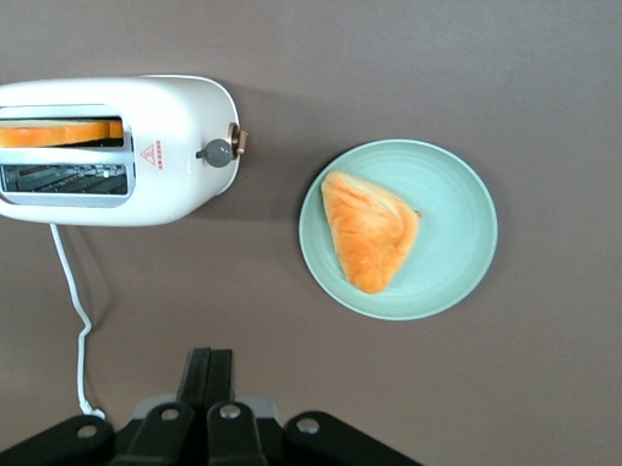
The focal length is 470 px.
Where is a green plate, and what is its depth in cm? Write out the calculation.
Location: (451, 258)
Edge pixels: (299, 229), (497, 229)
Size in pixels = 497 - 299 = 198 px
Physical size ≈ 20.4 cm
Distance from the camera = focal length × physical size / size in pixels = 470 × 20.4 / 198 = 48.4 cm
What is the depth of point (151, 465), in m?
0.09
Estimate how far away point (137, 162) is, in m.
0.40
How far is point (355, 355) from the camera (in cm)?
56.5
